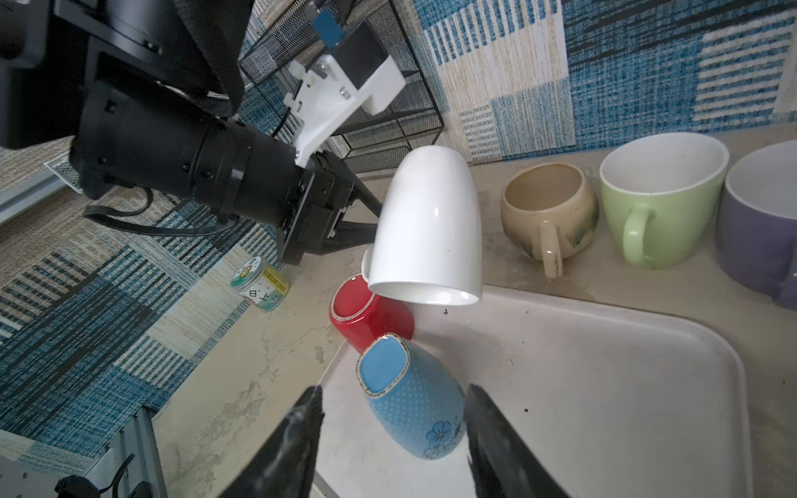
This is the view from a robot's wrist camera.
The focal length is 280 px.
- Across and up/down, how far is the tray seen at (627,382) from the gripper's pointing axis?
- 19.7 cm right / 11.5 cm down.
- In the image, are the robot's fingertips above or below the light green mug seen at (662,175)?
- Below.
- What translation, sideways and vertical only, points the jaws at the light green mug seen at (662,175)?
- 26.6 cm right / 2.3 cm up.
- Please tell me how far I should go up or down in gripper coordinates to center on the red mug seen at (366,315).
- 12.8 cm down.
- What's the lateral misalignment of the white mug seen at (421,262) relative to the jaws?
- 1.6 cm right.
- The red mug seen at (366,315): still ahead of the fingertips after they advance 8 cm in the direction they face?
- Yes.
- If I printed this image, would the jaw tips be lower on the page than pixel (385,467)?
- No.
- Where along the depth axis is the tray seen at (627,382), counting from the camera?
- Roughly 23.8 cm.
